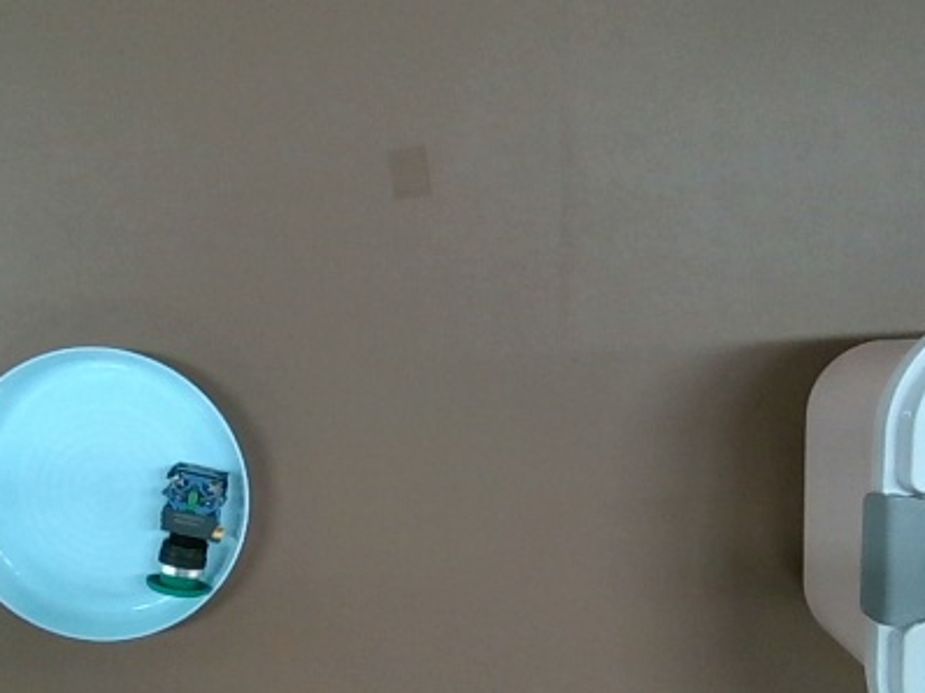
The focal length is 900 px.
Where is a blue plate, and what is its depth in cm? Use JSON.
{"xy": [66, 452], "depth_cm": 56.7}
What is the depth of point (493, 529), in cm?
58.4
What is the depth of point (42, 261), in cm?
55.0
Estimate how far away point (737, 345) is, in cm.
56.8
